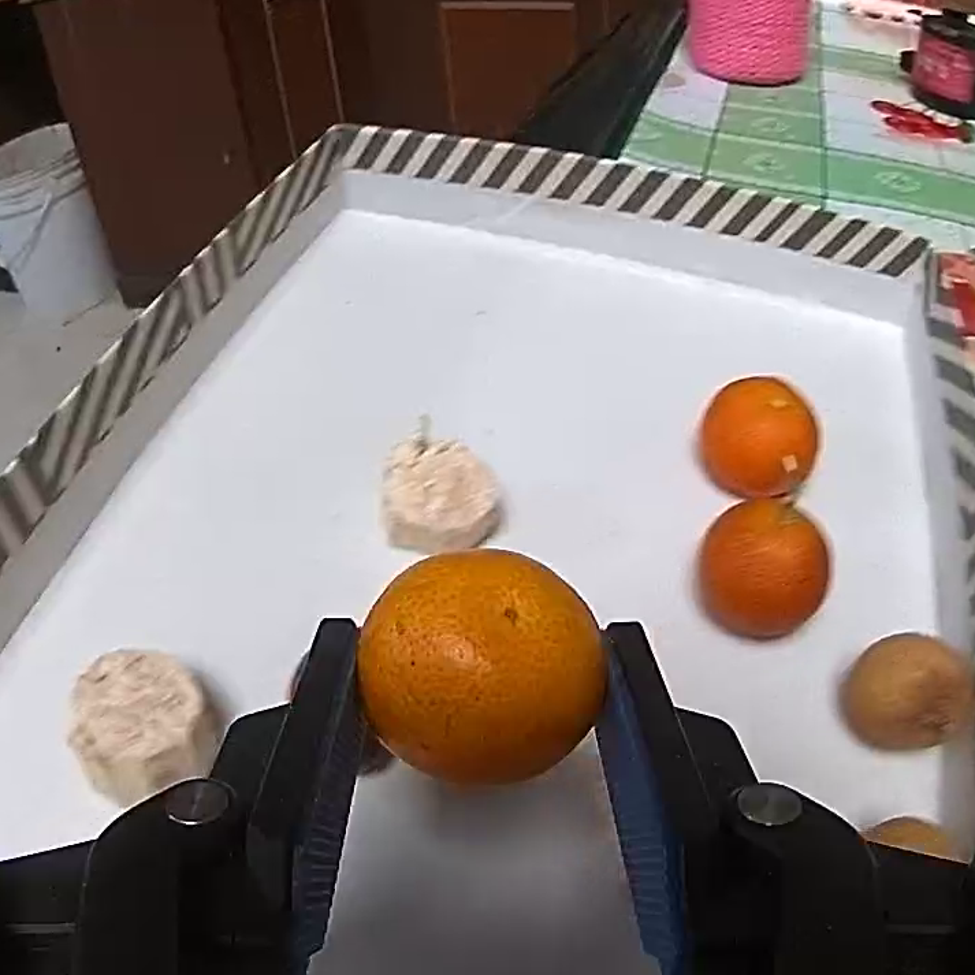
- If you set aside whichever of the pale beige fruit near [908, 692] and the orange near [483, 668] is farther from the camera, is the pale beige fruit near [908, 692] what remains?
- no
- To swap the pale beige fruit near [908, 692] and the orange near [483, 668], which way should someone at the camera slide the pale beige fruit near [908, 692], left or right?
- left
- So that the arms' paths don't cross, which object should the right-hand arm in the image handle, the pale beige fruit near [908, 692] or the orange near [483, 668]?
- the pale beige fruit
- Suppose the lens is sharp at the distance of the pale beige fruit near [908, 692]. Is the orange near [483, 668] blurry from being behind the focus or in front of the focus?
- in front of the focus
